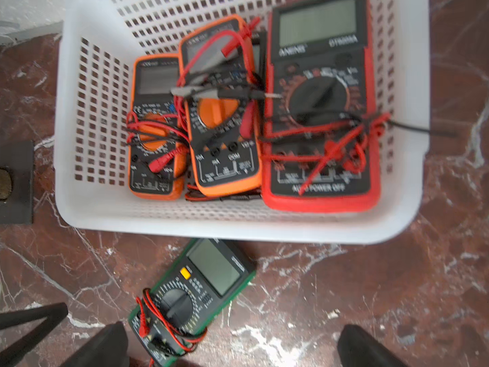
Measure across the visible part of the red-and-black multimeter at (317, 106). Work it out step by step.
Actual size ≈ 8.5 cm
Endpoints: (265, 106), (375, 106)
Size in pixels = 375 − 265 = 110 px
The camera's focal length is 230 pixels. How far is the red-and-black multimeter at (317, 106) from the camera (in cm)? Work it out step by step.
Depth = focal length × actual size ÷ size in pixels = 230 × 8.5 ÷ 110 = 17.8 cm
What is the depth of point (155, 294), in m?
0.295
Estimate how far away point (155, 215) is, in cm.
23.9
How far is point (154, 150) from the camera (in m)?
0.292
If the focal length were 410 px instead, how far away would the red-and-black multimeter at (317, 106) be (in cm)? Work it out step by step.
Depth = focal length × actual size ÷ size in pixels = 410 × 8.5 ÷ 110 = 31.7 cm
